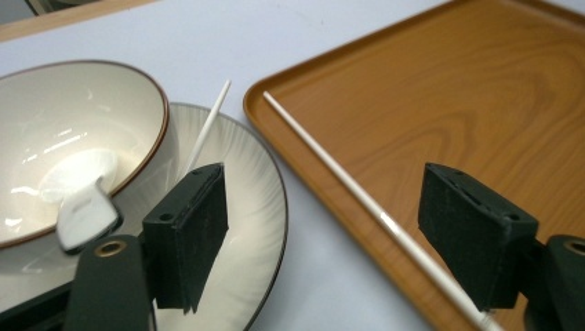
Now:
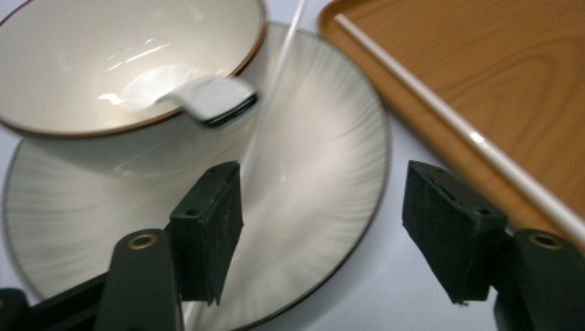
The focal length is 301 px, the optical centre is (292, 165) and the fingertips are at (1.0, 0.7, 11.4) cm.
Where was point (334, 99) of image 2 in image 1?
[251, 176]
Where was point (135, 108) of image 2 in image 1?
[58, 197]
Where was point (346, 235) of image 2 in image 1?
[243, 318]
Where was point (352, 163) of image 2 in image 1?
[263, 240]
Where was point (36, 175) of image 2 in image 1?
out of view
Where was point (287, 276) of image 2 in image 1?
out of view
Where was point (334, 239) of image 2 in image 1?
[232, 322]
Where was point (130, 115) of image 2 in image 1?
[52, 205]
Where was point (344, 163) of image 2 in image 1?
[255, 240]
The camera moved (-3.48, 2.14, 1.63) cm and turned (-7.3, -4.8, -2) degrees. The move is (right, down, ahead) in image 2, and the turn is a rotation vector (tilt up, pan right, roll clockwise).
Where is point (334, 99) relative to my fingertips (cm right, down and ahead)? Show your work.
Same point in image 1: (251, 176)
Lens distortion: small
Without the rotation = (251, 176) rotated by (7.3, 4.8, 2) degrees = (277, 137)
Shift in x = 277 − 334 = -57 px
Pixels from centre = 277 − 292 = -15 px
Depth = (focal length × move right − pixels from centre × move ahead) / shift = (301 × (-3.48) − (-15) × 1.63) / (-57) = (-1047.48 − (-24.45)) / (-57) = -1023.03 / (-57) = 17.9 cm
Right of the camera = (x − centre x) × depth / focal length = (334 − 292) × 17.9 / 301 = 2.5 cm
Down from the camera = (y − centre y) × depth / focal length = (99 − 165) × 17.9 / 301 = -3.9 cm
Offset = (right, down, depth) − fingertips = (2.5, -3.9, 17.9) − (1.0, 0.7, 11.4) = (1.5, -4.6, 6.5) cm
If I closed now, would that point be between the fingertips? no
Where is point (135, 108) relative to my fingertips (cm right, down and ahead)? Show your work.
Same point in image 1: (58, 197)
Lens distortion: small
Without the rotation = (58, 197) rotated by (7.3, 4.8, 2) degrees = (97, 151)
Shift in y = 151 − 108 = 43 px
Pixels from centre = 151 − 165 = -14 px
Depth = (focal length × move down − pixels from centre × move ahead) / shift = (301 × 2.14 − (-14) × 1.63) / 43 = (644.14 − (-22.82)) / 43 = 666.96 / 43 = 15.5 cm
Right of the camera = (x − centre x) × depth / focal length = (135 − 292) × 15.5 / 301 = -8.1 cm
Down from the camera = (y − centre y) × depth / focal length = (108 − 165) × 15.5 / 301 = -2.9 cm
Offset = (right, down, depth) − fingertips = (-8.1, -2.9, 15.5) − (1.0, 0.7, 11.4) = (-9.1, -3.6, 4.1) cm
If I closed now, would that point be between the fingertips? no
